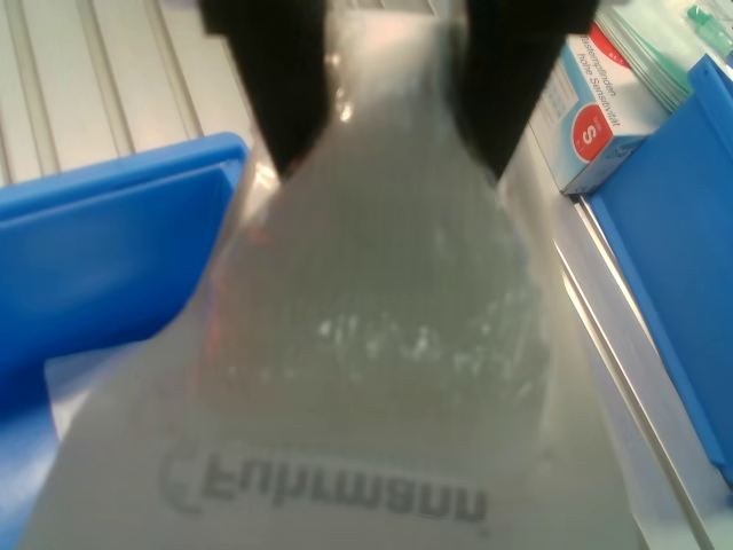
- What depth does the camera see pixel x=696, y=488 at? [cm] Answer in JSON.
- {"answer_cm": 40.1}
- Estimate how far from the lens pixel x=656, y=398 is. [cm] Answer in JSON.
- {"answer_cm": 42.2}
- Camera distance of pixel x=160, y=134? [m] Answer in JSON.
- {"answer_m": 0.402}
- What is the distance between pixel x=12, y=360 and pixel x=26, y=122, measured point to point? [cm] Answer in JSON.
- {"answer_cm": 14.5}
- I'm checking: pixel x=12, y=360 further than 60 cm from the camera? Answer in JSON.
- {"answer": false}
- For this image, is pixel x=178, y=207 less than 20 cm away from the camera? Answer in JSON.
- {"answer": false}
